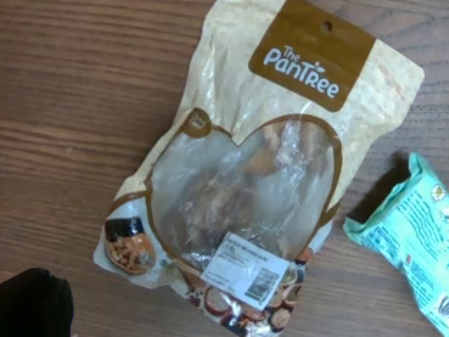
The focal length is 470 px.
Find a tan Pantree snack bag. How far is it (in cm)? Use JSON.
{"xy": [301, 88], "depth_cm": 30.6}
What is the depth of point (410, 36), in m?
0.34
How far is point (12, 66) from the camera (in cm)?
34.5
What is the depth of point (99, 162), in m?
0.34
